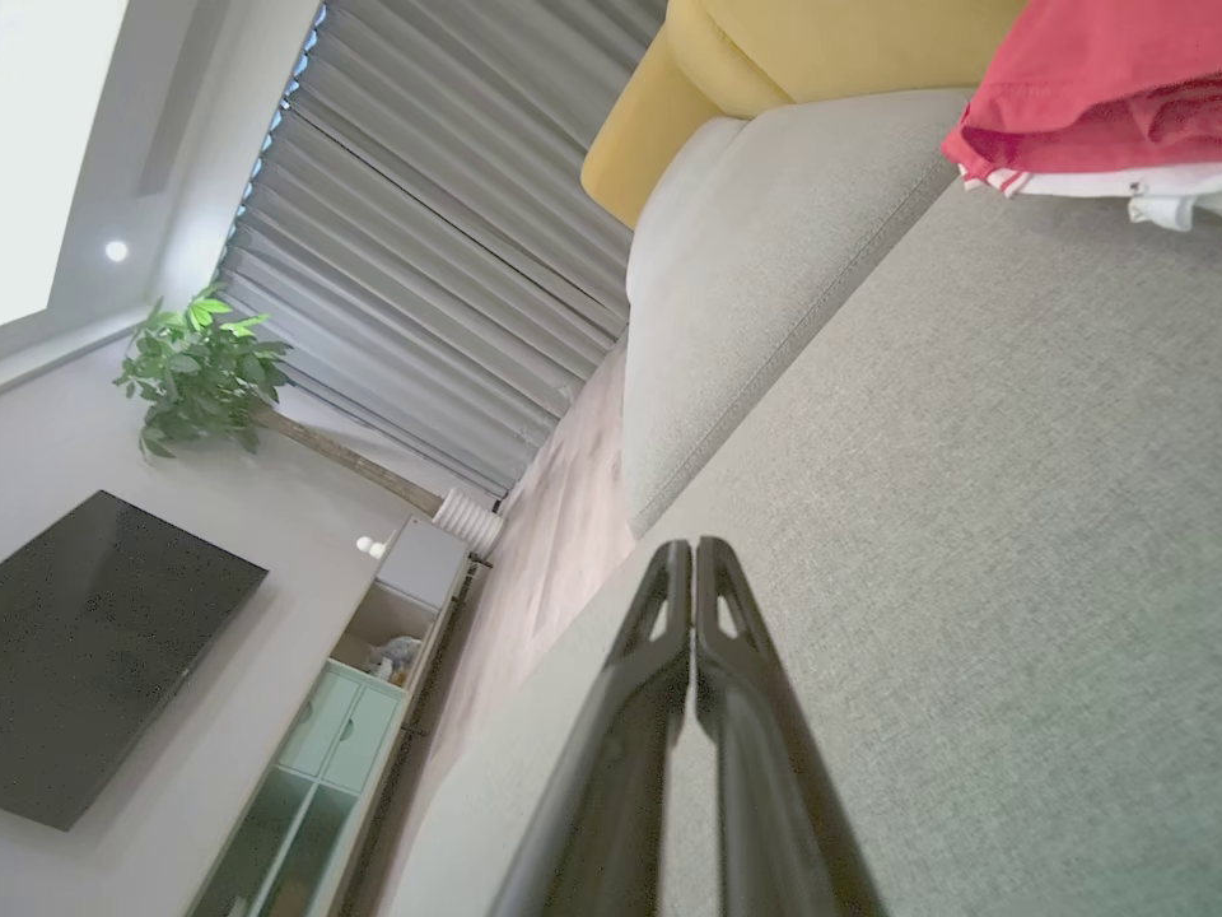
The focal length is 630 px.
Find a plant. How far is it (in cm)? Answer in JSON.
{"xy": [196, 376], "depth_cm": 281.4}
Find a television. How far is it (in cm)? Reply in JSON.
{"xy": [50, 650], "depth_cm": 196.6}
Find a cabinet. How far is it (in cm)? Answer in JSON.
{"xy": [343, 753], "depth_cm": 210.2}
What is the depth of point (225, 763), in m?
2.15
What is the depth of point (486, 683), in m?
2.18
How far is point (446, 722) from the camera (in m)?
2.35
